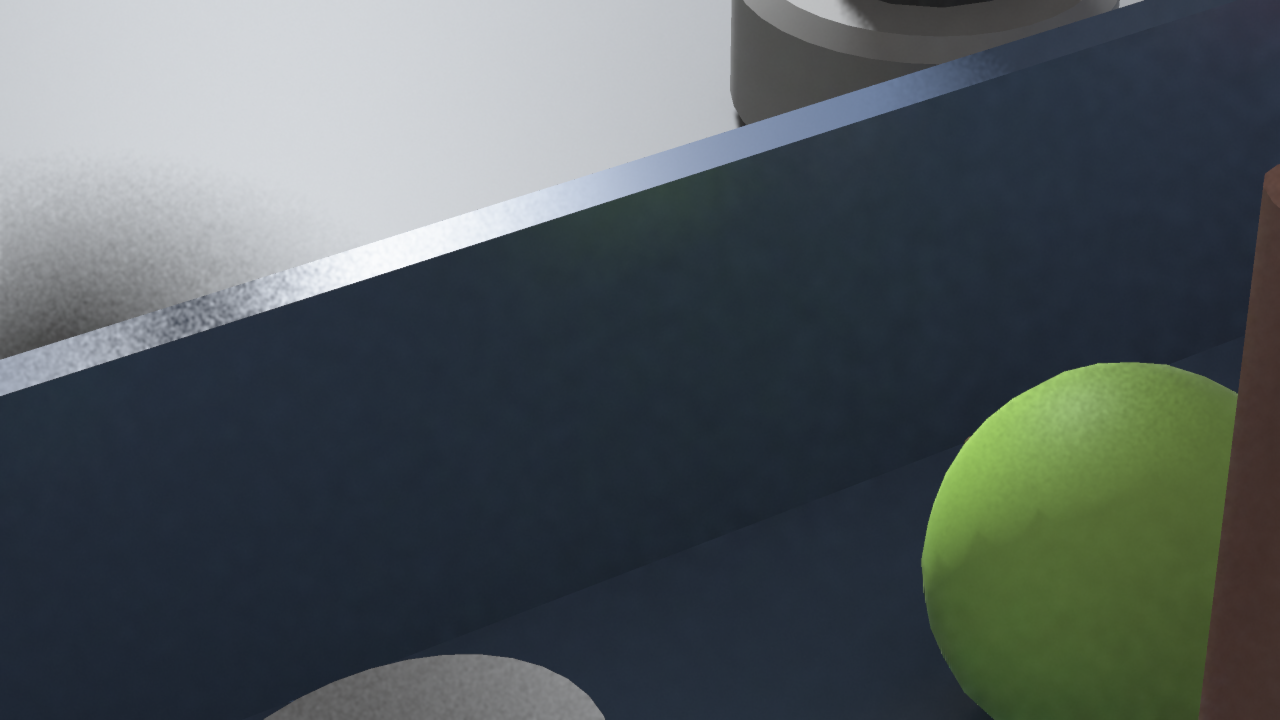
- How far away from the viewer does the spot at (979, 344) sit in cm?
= 54.4
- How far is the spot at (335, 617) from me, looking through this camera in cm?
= 49.1
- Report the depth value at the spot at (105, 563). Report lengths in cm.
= 46.1
